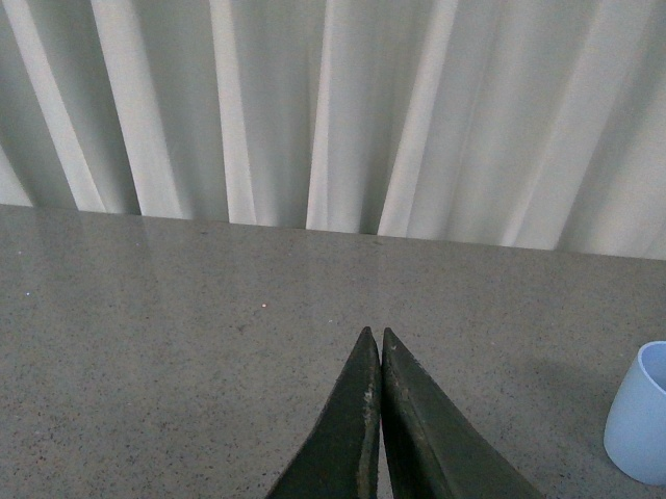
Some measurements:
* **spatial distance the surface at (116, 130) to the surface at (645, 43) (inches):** 29
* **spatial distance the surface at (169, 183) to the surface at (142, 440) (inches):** 17
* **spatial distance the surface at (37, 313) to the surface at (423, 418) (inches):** 23
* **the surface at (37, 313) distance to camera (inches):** 20
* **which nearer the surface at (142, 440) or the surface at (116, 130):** surface at (142, 440)
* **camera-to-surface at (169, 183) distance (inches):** 26
